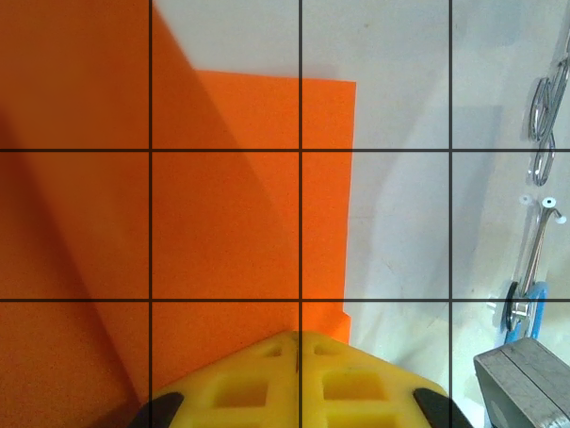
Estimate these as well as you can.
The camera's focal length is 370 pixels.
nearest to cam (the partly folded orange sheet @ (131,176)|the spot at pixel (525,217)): the partly folded orange sheet @ (131,176)
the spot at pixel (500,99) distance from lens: 202 mm
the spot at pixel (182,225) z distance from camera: 65 mm
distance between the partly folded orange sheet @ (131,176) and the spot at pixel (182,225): 12 mm
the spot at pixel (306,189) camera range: 88 mm
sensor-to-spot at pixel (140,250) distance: 60 mm
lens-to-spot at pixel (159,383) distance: 67 mm
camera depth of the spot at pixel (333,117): 92 mm
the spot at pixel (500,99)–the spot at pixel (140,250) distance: 213 mm
